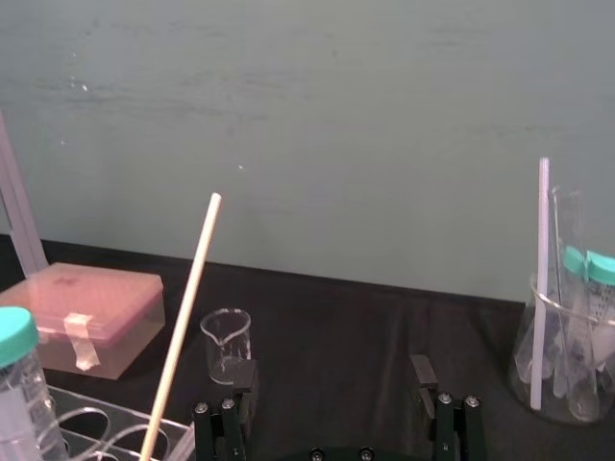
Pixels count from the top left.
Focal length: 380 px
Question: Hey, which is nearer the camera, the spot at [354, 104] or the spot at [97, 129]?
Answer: the spot at [354, 104]

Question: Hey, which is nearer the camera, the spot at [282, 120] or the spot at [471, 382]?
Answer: the spot at [471, 382]

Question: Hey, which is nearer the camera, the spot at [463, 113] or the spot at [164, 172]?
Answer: the spot at [463, 113]

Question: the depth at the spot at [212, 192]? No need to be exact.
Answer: 0.77 m

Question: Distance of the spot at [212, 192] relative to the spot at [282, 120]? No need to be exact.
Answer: 0.21 m

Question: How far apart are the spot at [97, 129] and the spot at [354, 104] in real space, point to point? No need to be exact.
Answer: 0.53 m

